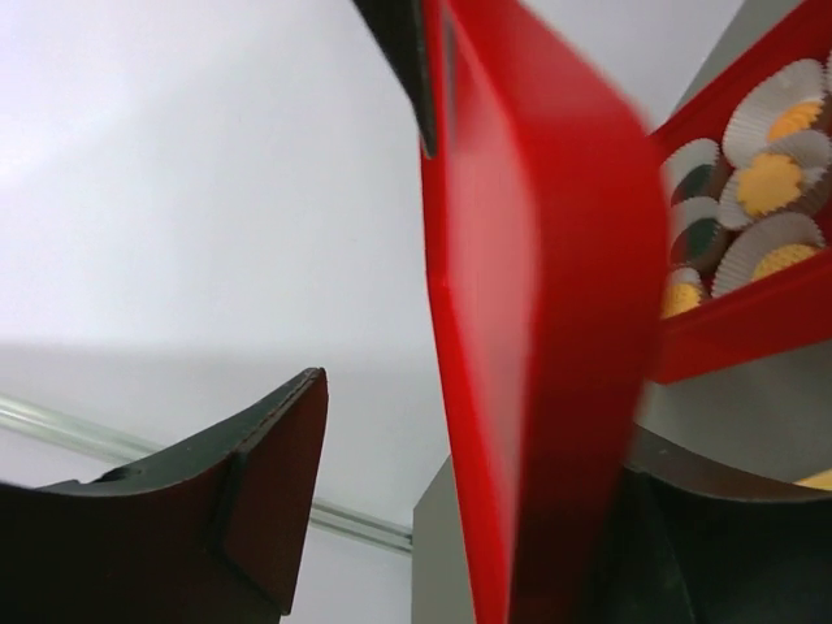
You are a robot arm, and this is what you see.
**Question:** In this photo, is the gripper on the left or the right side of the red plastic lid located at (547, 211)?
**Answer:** Left

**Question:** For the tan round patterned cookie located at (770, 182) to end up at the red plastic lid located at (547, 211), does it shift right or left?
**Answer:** Left

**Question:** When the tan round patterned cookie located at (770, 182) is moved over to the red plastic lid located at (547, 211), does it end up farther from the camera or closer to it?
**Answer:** Closer

